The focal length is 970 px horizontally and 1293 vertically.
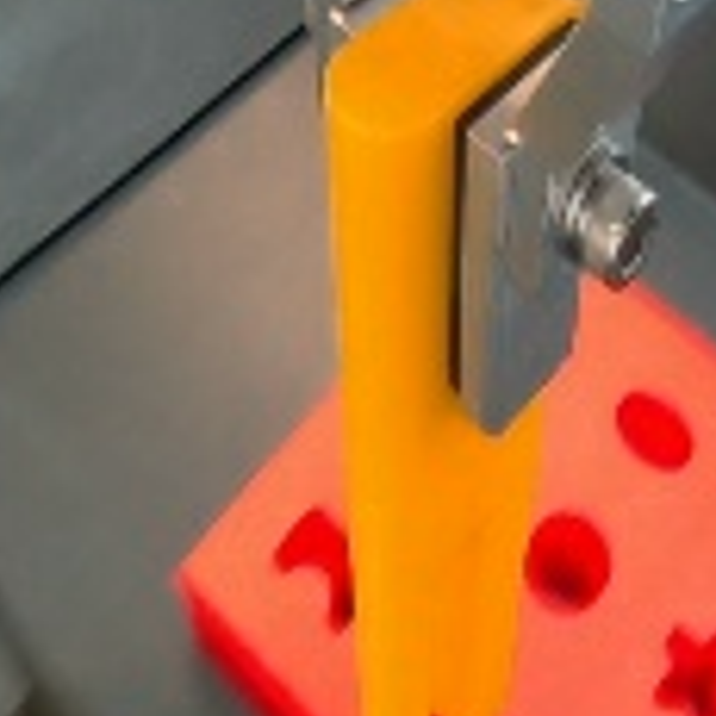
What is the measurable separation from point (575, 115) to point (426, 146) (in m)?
0.018

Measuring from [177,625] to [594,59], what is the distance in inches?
14.90

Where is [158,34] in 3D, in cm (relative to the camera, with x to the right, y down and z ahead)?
(-11.7, -14.3, 60.3)

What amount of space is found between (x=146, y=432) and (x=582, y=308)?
22.5 cm

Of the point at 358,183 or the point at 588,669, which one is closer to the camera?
the point at 358,183

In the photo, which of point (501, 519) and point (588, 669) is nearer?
point (501, 519)

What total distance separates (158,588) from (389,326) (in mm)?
353

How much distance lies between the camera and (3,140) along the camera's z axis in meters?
0.555

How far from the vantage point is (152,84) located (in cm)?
59.9

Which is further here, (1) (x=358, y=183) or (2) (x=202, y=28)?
(2) (x=202, y=28)

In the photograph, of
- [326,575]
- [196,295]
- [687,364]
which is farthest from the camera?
[196,295]

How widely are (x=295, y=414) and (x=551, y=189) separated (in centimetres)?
39.9

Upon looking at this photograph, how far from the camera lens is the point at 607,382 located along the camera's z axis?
0.451 m

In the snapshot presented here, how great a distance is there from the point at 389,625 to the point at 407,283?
66 millimetres

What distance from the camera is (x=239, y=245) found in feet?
1.855

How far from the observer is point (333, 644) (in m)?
0.391

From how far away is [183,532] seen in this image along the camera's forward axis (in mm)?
476

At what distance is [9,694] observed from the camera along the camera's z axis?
43.8cm

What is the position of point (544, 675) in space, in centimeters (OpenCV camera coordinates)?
(7.6, 9.6, 38.2)

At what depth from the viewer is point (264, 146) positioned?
1.977 feet

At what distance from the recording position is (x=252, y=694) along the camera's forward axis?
42.3cm

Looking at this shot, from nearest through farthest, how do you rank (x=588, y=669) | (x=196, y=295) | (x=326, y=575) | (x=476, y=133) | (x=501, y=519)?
(x=476, y=133), (x=501, y=519), (x=588, y=669), (x=326, y=575), (x=196, y=295)

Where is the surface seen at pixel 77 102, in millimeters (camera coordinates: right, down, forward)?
(-159, -108, 576)
